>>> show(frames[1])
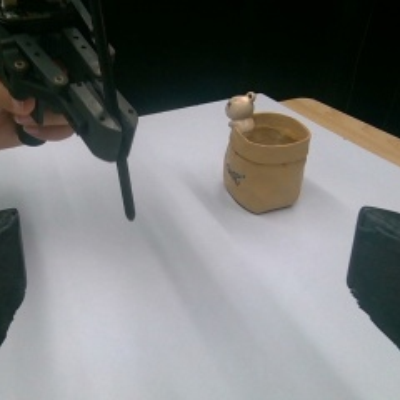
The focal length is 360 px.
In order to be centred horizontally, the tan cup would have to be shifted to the left.
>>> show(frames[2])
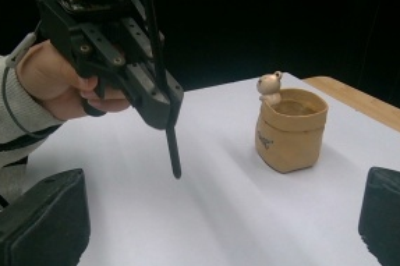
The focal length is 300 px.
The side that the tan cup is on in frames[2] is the right.
